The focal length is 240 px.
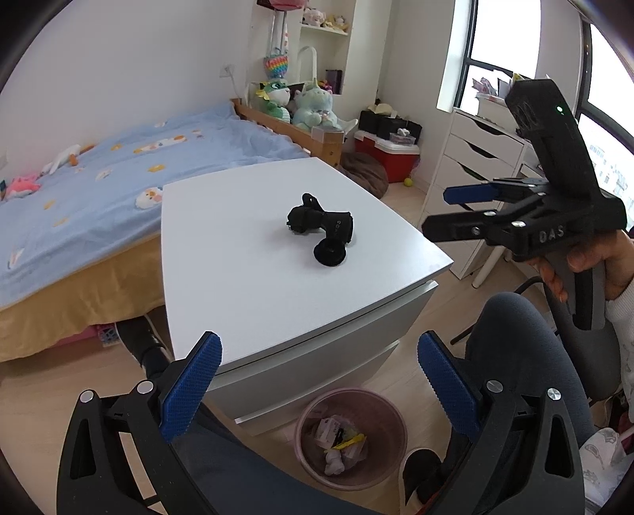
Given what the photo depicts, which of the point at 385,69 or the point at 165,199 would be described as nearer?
the point at 165,199

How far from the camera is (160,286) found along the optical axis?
20.51 inches

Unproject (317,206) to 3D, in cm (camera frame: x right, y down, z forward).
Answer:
(-0.4, -8.0, 30.4)

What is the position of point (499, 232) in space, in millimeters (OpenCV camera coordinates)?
(94, -19, 102)

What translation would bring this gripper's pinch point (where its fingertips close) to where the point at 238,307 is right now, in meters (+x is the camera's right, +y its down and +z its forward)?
(-0.076, 0.001, 0.087)

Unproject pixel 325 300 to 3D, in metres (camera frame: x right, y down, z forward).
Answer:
(0.005, 0.031, 0.234)

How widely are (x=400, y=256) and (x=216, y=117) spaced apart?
52.17 inches

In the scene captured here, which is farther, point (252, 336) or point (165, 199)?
point (165, 199)

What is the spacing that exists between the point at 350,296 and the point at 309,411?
0.913 feet

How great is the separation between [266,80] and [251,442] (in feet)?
5.417

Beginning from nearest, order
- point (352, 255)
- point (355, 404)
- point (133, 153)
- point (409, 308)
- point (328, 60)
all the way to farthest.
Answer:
1. point (352, 255)
2. point (409, 308)
3. point (355, 404)
4. point (133, 153)
5. point (328, 60)

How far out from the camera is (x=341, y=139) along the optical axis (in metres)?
0.537

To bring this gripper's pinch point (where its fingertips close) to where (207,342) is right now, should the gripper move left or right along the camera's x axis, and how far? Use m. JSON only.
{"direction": "left", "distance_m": 0.049}

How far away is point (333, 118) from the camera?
44.46 inches

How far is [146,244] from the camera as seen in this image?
0.439 metres

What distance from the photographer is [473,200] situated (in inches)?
7.96

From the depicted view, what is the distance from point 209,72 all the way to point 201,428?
1.653m

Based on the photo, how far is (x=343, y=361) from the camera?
336 millimetres

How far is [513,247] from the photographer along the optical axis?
9.2cm

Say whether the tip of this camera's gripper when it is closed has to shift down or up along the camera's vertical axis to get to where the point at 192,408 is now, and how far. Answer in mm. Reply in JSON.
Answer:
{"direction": "down", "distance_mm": 19}

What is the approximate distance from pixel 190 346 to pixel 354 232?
239mm

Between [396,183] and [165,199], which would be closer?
[165,199]

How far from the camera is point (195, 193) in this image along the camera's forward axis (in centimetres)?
36.3

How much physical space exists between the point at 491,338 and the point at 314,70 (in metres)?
1.648

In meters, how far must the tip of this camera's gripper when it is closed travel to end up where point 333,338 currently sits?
0.132

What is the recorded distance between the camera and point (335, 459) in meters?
0.423

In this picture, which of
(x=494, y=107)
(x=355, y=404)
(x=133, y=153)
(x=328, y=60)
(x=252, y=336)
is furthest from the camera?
(x=328, y=60)
